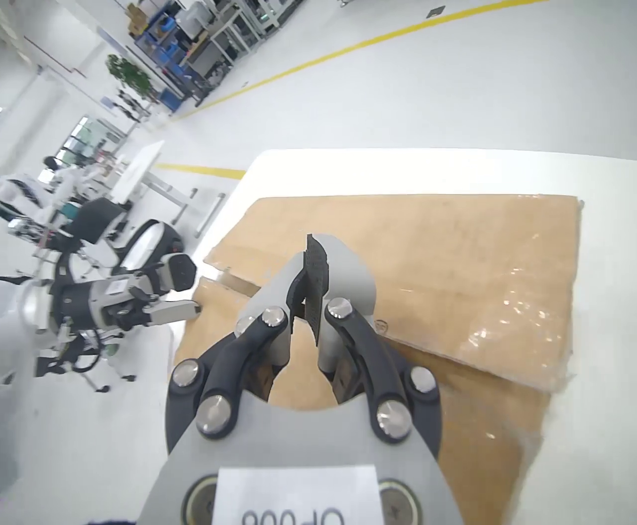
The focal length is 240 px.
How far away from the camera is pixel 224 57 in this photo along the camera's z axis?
13.139ft

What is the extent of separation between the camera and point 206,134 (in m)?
3.222

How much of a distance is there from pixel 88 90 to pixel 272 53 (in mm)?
4372

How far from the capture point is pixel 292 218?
0.846 ft

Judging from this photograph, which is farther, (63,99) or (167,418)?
(63,99)

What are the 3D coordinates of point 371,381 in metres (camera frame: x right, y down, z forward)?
(0.016, 0.035, 0.063)

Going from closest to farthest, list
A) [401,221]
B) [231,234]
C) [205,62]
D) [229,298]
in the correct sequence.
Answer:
[401,221], [229,298], [231,234], [205,62]

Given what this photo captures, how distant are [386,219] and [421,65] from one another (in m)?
1.778

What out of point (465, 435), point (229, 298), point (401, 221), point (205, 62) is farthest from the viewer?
point (205, 62)

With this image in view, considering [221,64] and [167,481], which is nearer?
[167,481]

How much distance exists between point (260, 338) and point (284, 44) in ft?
13.368

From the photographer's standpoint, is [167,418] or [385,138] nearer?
[167,418]

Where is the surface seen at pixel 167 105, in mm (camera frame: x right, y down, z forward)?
(-2826, -2868, 4575)

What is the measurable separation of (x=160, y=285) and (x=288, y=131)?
195.1 cm

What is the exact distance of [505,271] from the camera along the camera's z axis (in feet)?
0.414

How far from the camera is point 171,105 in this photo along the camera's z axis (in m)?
4.589

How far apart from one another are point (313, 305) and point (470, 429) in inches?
3.93

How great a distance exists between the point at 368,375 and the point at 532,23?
1965 mm

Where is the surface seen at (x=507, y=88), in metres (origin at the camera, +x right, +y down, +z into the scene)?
(0.912, -0.750, 1.020)

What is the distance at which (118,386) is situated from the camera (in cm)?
175.7

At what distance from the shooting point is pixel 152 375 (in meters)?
1.588

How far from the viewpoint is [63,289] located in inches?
9.76

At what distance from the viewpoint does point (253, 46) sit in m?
3.844
